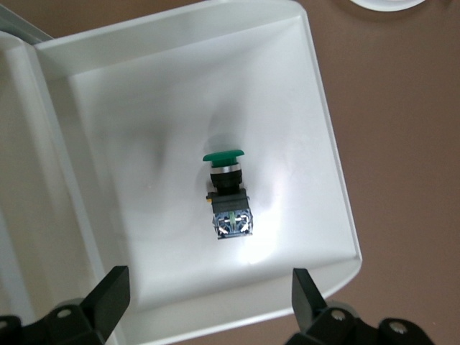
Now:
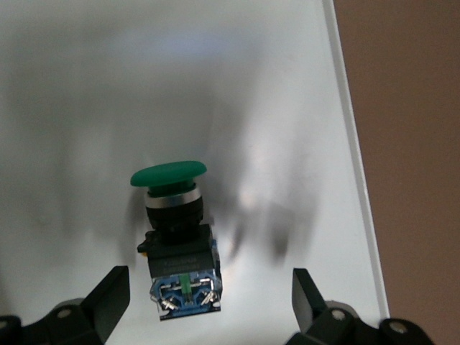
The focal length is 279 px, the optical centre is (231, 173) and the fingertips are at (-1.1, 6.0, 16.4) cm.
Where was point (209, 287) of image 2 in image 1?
[245, 221]
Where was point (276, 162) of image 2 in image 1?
[286, 151]
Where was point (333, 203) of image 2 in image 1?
[321, 177]
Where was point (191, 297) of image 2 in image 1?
[235, 226]
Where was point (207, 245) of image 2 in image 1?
[244, 196]
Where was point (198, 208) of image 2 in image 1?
[239, 175]
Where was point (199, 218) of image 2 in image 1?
[240, 181]
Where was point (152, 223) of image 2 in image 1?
[214, 183]
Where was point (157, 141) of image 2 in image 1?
[213, 139]
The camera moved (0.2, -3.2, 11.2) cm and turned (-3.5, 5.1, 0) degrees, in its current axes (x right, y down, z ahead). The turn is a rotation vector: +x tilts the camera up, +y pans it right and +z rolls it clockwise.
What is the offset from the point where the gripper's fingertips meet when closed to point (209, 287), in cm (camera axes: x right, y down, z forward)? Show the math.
Match in image 1: (245, 221)
Lens distortion: small
Without the rotation = (245, 221) rotated by (3.5, -5.1, 0) degrees = (220, 204)
Parallax in y = 204 - 287 = -83 px
Pixels from centre = 204 - 173 = 31 px
Depth = (focal length · move down - pixels from centre · move ahead) / parallax = (279 · (-3.2) - 31 · 11.2) / (-83) = (-892.8 - 347.2) / (-83) = -1240 / (-83) = 14.9 cm
Right of the camera = (x - centre x) · depth / focal length = (209 - 231) · 14.9 / 279 = -1.2 cm
Down from the camera = (y - centre y) · depth / focal length = (287 - 173) · 14.9 / 279 = 6.1 cm
Offset = (right, down, depth) - fingertips = (-1.2, 6.1, 14.9) - (-1.1, 6.0, 16.4) = (-0.1, 0.1, -1.5) cm
Would closing now pinch that exact spot? yes
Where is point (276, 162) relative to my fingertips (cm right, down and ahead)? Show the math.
Match in image 1: (286, 151)
Lens distortion: small
Without the rotation = (286, 151) rotated by (3.5, -5.1, 0) degrees = (261, 134)
Parallax in y = 134 - 162 = -28 px
Pixels from centre = 134 - 173 = -39 px
Depth = (focal length · move down - pixels from centre · move ahead) / parallax = (279 · (-3.2) - (-39) · 11.2) / (-28) = (-892.8 - (-436.8)) / (-28) = -456 / (-28) = 16.3 cm
Right of the camera = (x - centre x) · depth / focal length = (276 - 231) · 16.3 / 279 = 2.6 cm
Down from the camera = (y - centre y) · depth / focal length = (162 - 173) · 16.3 / 279 = -0.6 cm
Offset = (right, down, depth) - fingertips = (2.6, -0.6, 16.3) - (-1.1, 6.0, 16.4) = (3.7, -6.6, -0.1) cm
Would closing now pinch that exact spot? no
